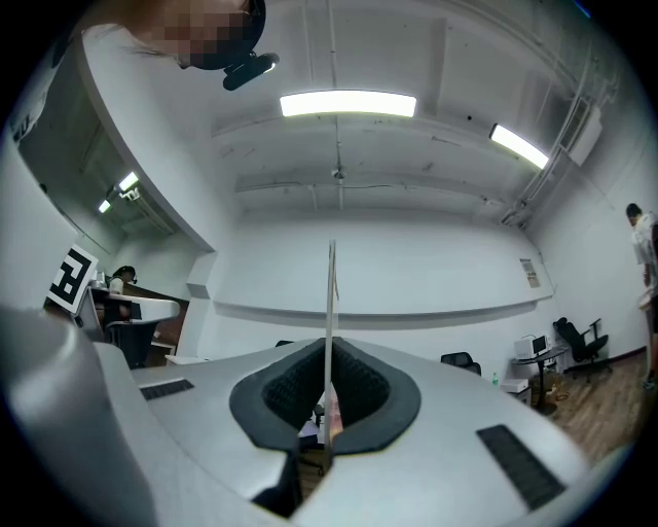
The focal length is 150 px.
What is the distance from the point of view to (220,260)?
6.503 ft

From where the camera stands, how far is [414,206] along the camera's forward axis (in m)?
2.346

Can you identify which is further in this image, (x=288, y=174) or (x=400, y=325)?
(x=288, y=174)

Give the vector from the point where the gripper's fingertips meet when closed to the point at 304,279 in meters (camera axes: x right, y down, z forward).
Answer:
(-0.317, 0.157, 1.773)

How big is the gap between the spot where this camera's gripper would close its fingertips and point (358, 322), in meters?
1.761

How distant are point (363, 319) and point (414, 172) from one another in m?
2.292

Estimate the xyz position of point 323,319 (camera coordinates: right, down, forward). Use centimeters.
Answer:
(-9.2, 67.2, 175.8)

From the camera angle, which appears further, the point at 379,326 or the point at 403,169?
the point at 403,169

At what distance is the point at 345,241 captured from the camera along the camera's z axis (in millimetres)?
2137

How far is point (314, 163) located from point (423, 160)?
5.370 feet

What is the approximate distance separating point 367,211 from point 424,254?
1102mm

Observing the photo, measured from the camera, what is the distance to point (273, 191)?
2.285m

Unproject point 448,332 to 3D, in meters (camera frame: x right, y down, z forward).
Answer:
(1.434, 0.862, 1.534)

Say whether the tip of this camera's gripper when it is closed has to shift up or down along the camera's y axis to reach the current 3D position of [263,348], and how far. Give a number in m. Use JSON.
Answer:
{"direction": "down", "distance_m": 0.956}

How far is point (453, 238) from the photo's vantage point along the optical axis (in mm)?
2064

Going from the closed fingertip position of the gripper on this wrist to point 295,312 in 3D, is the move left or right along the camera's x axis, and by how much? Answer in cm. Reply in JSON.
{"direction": "left", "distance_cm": 40.0}

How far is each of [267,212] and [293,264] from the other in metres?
1.239

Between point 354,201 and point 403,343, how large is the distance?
6.962ft

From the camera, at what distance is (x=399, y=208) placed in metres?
2.418

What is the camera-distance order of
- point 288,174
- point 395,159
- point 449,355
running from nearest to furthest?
point 449,355
point 395,159
point 288,174

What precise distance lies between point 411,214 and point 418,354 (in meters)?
2.063

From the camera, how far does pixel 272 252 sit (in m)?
2.120

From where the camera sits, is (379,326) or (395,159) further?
(395,159)

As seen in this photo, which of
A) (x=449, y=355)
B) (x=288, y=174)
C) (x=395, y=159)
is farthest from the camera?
(x=288, y=174)

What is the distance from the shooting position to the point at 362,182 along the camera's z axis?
6.729 ft

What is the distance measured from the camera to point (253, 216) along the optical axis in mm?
2554

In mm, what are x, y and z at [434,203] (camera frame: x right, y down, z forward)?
(1732, -993, 2237)
